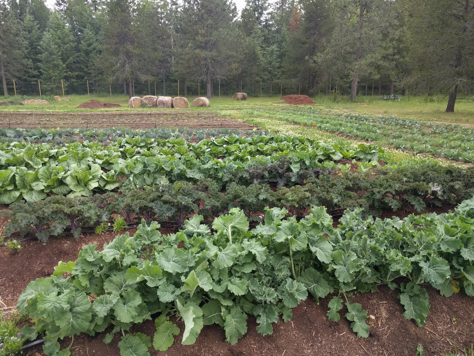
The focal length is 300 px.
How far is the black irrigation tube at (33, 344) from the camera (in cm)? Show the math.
Edges: (21, 347), (45, 339)
Real size: about 18.4 cm
Size in pixels = sqrt((45 - 21)^2 + (347 - 339)^2) = 25 px
Depth = focal length * real size / size in pixels = 300 * 18.4 / 25 = 220.8 cm
